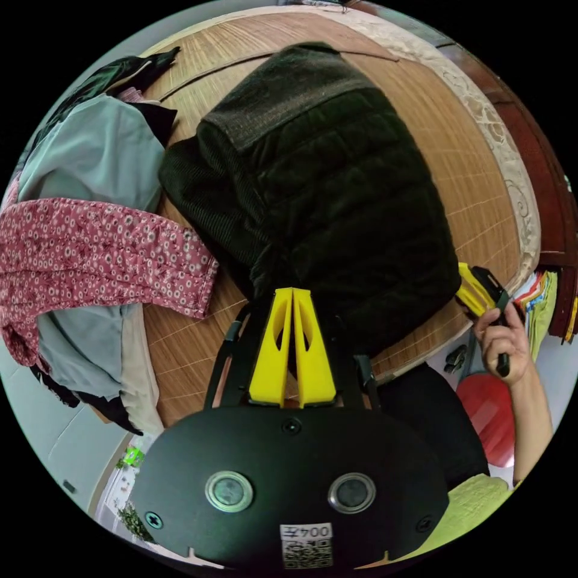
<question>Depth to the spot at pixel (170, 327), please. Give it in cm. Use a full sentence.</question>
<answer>Seen from the camera, the spot at pixel (170, 327) lies at a depth of 24.4 cm.</answer>
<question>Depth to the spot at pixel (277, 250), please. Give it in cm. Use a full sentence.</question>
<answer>Seen from the camera, the spot at pixel (277, 250) lies at a depth of 16.2 cm.</answer>
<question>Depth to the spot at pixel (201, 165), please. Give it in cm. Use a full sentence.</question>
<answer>Seen from the camera, the spot at pixel (201, 165) lies at a depth of 13.1 cm.</answer>
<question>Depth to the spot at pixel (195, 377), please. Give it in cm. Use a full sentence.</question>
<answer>Seen from the camera, the spot at pixel (195, 377) lies at a depth of 26.5 cm.</answer>
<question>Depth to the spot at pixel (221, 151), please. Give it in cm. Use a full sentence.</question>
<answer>Seen from the camera, the spot at pixel (221, 151) lies at a depth of 12.9 cm.</answer>
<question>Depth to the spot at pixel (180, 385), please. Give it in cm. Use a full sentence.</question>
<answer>Seen from the camera, the spot at pixel (180, 385) lies at a depth of 27.1 cm.</answer>
